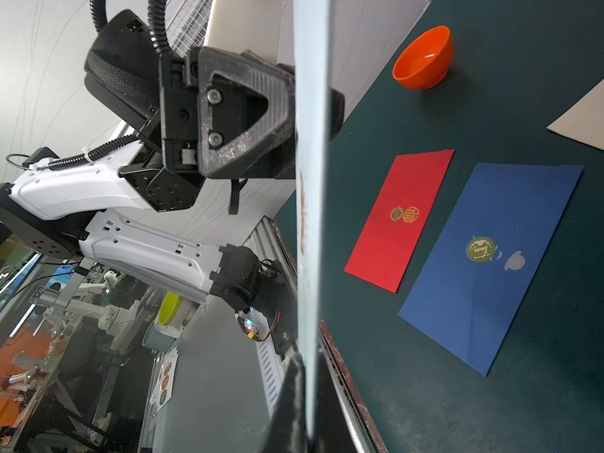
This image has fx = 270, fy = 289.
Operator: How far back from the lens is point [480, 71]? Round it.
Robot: 44 centimetres
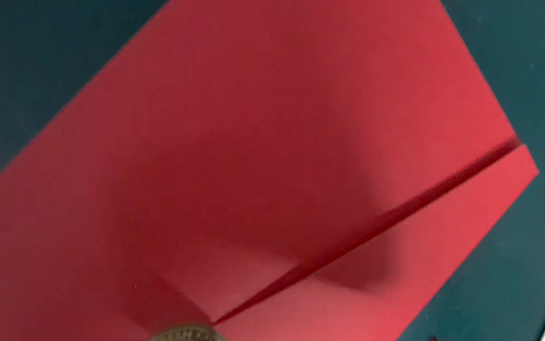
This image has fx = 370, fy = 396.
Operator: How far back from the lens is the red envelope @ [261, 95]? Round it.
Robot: 9 centimetres
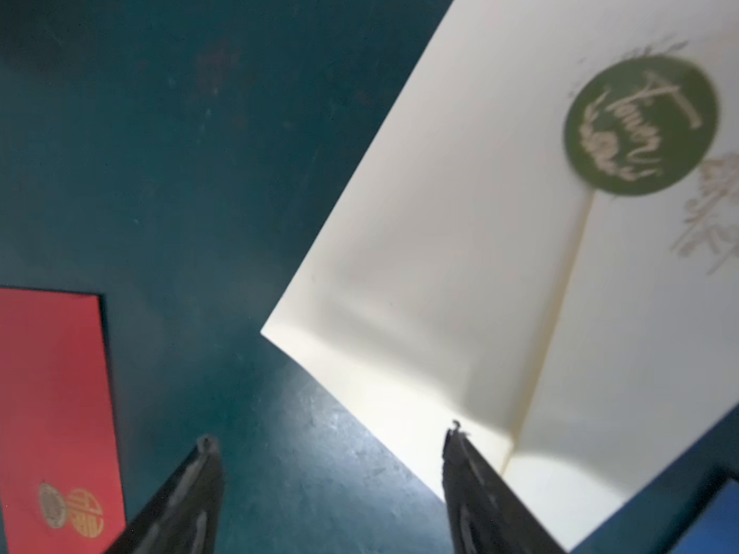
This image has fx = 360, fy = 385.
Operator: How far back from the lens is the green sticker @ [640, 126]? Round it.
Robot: 9 centimetres
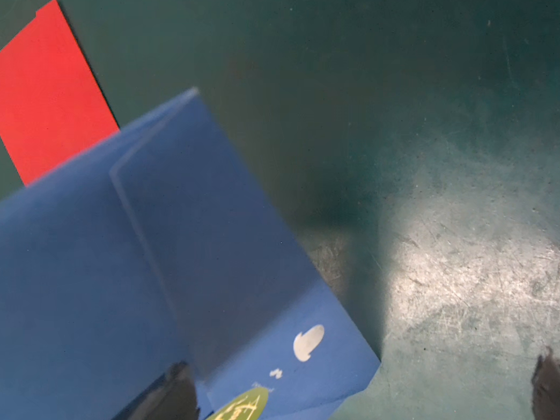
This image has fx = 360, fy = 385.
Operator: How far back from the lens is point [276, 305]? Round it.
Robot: 13 centimetres
